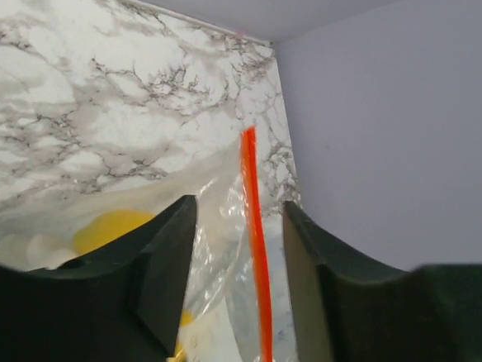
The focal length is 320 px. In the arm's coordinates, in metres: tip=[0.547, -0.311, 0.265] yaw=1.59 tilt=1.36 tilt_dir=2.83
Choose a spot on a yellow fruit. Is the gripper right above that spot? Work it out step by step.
Yellow fruit: pixel (92, 233)
Spot straight below the gripper: (11, 235)
Gap right in the picture: about 0.070 m
Gap up in the picture: about 0.008 m
Picture right, in the arm's axes = (cos(yaw), sin(yaw)) = (cos(1.59), sin(1.59)) = (-0.019, 1.000)
Picture up, in the arm's axes = (-sin(yaw), cos(yaw)) = (-1.000, -0.019)
Move = gap right * picture right + gap up * picture up = 0.070 * (-0.019, 1.000) + 0.008 * (-1.000, -0.019) = (-0.009, 0.070) m
New position = tip + move = (0.547, -0.311) + (-0.009, 0.070) = (0.538, -0.241) m
Distance to move = sqrt((-0.009)^2 + 0.070^2) = 0.071 m
Lined up (within 0.02 m)? 0.071 >= 0.02, so no
